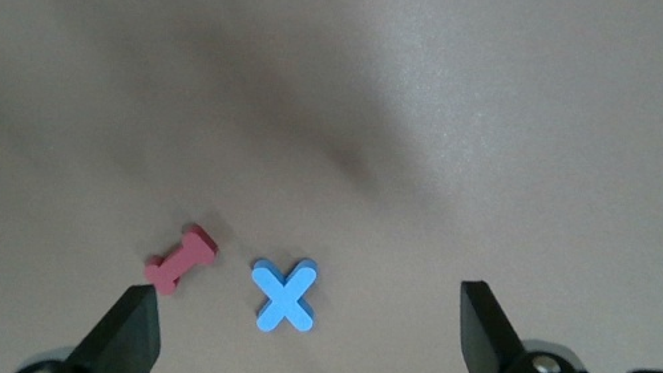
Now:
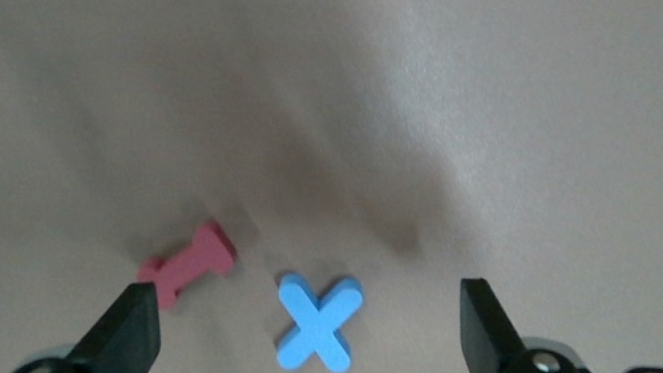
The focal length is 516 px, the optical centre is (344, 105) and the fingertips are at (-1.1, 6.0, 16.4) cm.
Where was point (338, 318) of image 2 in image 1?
[300, 291]
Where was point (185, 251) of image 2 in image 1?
[177, 251]
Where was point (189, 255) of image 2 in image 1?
[180, 253]
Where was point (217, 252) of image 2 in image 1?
[202, 250]
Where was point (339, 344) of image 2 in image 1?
[303, 310]
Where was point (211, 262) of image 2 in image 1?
[199, 257]
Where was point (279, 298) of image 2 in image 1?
[253, 279]
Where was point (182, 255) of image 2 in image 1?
[175, 254]
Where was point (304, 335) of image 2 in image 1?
[275, 305]
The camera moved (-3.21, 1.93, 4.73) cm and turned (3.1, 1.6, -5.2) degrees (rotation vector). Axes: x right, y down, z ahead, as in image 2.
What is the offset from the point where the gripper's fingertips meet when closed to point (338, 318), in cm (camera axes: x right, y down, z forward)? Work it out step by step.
Same point in image 1: (300, 291)
Lens distortion: small
Corrected for the turn = (300, 291) rotated by (-3.1, -1.6, 5.2) degrees = (266, 318)
Disparity in x = 266 - 338 = -72 px
Pixels from centre = 266 - 344 = -78 px
Depth = (focal length * move right - pixels from centre * move ahead) / disparity = (516 * (-3.21) - (-78) * 4.73) / (-72) = (-1656.36 - (-368.94)) / (-72) = -1287.42 / (-72) = 17.9 cm
Right of the camera = (x - centre x) * depth / focal length = (338 - 344) * 17.9 / 516 = -0.2 cm
Down from the camera = (y - centre y) * depth / focal length = (318 - 105) * 17.9 / 516 = 7.4 cm
From the fingertips = (right, down, depth) - fingertips = (-0.2, 7.4, 17.9) - (-1.1, 6.0, 16.4) = (0.9, 1.4, 1.5) cm
Between the fingers? maybe
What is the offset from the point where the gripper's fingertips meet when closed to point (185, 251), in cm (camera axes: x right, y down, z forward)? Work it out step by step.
Same point in image 1: (177, 251)
Lens distortion: small
Corrected for the turn = (177, 251) rotated by (-3.1, -1.6, 5.2) degrees = (144, 266)
Disparity in x = 144 - 185 = -41 px
Pixels from centre = 144 - 344 = -200 px
Depth = (focal length * move right - pixels from centre * move ahead) / disparity = (516 * (-3.21) - (-200) * 4.73) / (-41) = (-1656.36 - (-946)) / (-41) = -710.36 / (-41) = 17.3 cm
Right of the camera = (x - centre x) * depth / focal length = (185 - 344) * 17.3 / 516 = -5.3 cm
Down from the camera = (y - centre y) * depth / focal length = (251 - 105) * 17.3 / 516 = 4.9 cm
From the fingertips = (right, down, depth) - fingertips = (-5.3, 4.9, 17.3) - (-1.1, 6.0, 16.4) = (-4.2, -1.1, 0.9) cm
Between the fingers? maybe
